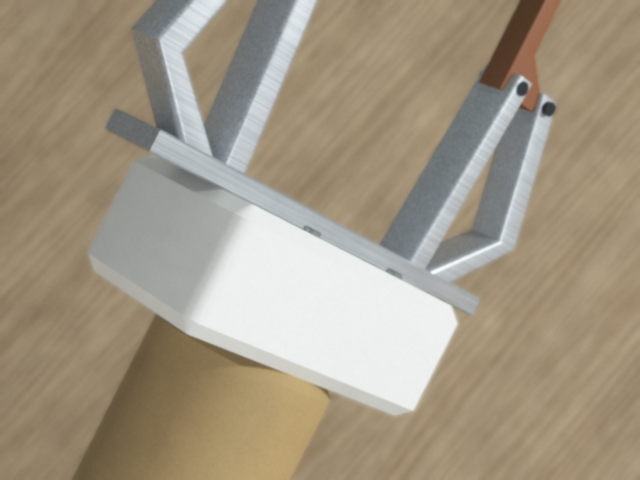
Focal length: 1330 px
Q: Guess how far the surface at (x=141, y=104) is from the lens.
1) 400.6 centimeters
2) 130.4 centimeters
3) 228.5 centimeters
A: 2)
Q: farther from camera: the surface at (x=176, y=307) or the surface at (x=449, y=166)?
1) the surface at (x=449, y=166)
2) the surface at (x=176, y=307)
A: 1)
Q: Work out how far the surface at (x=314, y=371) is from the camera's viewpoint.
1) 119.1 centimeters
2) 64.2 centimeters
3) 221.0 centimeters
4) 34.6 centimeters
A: 4)
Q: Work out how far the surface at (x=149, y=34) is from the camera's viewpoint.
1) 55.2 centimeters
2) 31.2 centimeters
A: 2)
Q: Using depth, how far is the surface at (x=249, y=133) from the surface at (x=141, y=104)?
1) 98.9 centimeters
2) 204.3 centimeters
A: 1)
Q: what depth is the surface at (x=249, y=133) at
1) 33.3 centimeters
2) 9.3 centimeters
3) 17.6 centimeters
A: 1)
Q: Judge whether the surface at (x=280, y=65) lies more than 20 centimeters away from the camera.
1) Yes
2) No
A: 1)
